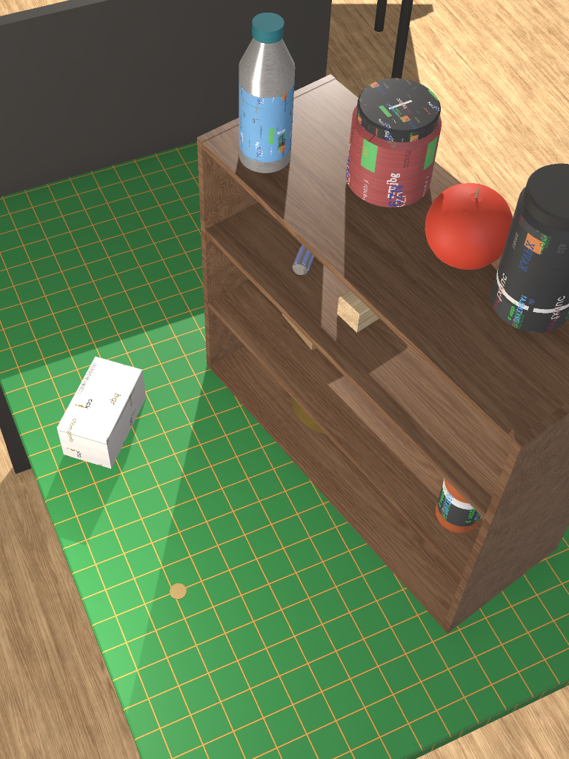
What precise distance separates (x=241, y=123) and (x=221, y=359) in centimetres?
44.9

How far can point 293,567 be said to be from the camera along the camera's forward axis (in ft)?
4.195

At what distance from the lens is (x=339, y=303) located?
1.144 m

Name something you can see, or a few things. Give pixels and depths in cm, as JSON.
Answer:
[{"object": "jar", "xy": [393, 142], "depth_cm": 100.7}, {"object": "box", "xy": [102, 412], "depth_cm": 132.5}]

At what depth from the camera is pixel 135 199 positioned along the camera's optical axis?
5.386 feet

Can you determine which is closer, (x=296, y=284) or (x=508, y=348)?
(x=508, y=348)

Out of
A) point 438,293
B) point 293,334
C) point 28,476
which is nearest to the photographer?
point 438,293

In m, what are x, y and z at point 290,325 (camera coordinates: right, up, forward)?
(0.007, 0.067, 1.320)

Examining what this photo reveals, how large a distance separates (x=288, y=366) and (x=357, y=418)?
4.33 inches

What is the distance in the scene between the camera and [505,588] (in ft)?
4.169

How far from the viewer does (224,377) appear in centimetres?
143.3

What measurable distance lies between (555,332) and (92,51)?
0.854m

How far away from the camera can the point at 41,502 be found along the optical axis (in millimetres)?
2176

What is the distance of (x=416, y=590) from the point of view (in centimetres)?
125.7

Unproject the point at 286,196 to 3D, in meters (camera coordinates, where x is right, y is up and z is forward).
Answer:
(0.002, 0.188, 1.081)

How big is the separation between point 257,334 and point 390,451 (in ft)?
0.751

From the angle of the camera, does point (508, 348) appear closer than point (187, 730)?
Yes

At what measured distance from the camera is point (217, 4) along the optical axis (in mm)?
1538
